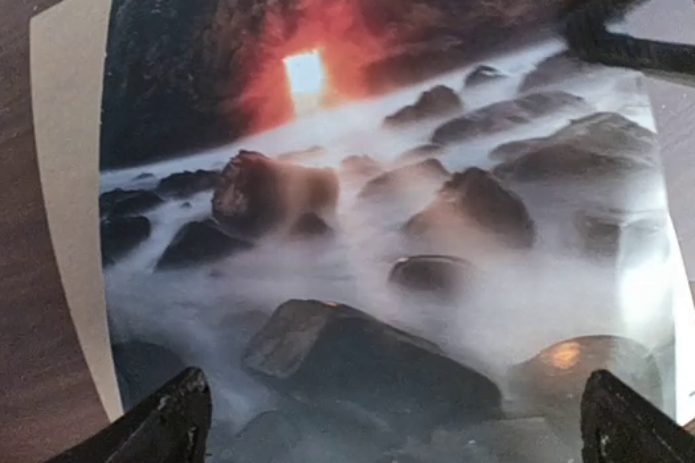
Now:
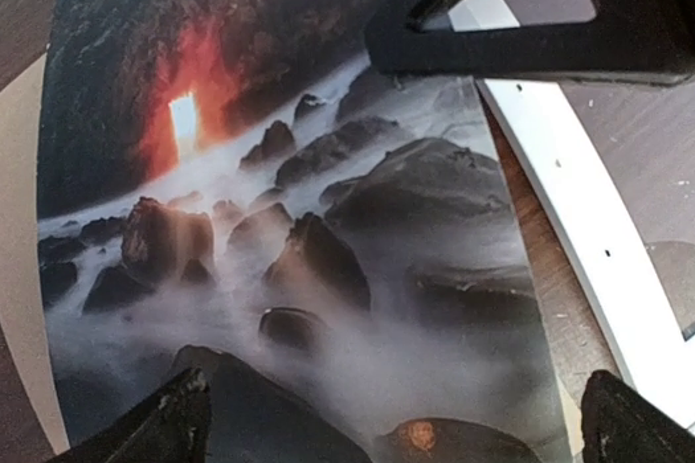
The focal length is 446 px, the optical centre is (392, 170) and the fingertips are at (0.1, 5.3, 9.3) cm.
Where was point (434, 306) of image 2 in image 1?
[600, 240]
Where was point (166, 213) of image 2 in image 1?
[275, 167]
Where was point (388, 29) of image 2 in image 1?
[591, 28]
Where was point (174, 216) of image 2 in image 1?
[286, 170]
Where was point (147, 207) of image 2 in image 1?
[249, 160]
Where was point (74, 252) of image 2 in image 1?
[148, 205]
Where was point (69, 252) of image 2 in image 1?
[141, 205]
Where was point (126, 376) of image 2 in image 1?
[207, 334]
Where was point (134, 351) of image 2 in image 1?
[220, 308]
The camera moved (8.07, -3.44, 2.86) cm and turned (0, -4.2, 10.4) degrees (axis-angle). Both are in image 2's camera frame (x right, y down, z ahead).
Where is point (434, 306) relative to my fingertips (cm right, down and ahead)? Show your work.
In image 1: (600, 240)
Lens distortion: too large to triangulate
Depth ≈ 11.6 cm
Right of the camera ≈ 1.1 cm
Down from the camera ≈ 3.7 cm
Offset = (right, down, depth) − fingertips = (1.1, 3.7, 11.6) − (0.1, 5.3, 9.3) = (1.0, -1.6, 2.3) cm
Between the fingers? no
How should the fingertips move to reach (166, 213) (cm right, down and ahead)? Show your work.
In image 1: (275, 167)
Lens distortion: too large to triangulate
Depth ≈ 22.2 cm
Right of the camera ≈ -12.4 cm
Down from the camera ≈ 2.3 cm
Offset = (right, down, depth) − fingertips = (-12.4, 2.3, 22.2) − (0.1, 5.3, 9.3) = (-12.5, -3.0, 12.9) cm
Between the fingers? no
